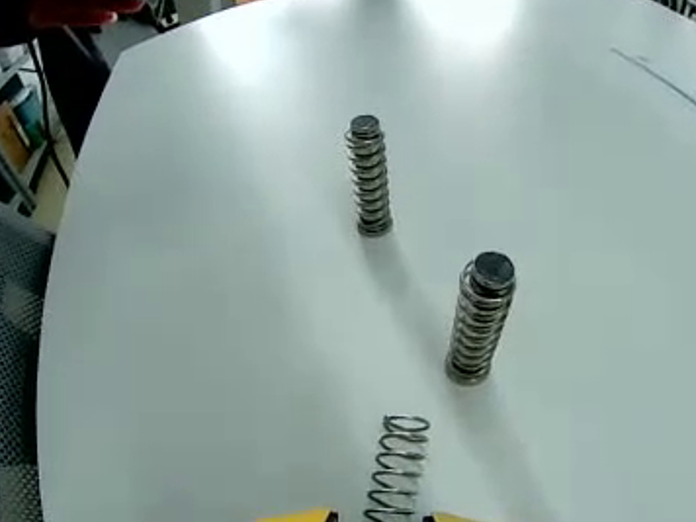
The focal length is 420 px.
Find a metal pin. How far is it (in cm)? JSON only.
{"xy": [487, 282], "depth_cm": 10.4}
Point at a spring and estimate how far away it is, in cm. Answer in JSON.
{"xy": [399, 448], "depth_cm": 13.6}
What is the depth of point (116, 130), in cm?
29.3
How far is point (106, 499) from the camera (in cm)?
12.9
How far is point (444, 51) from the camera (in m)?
0.315
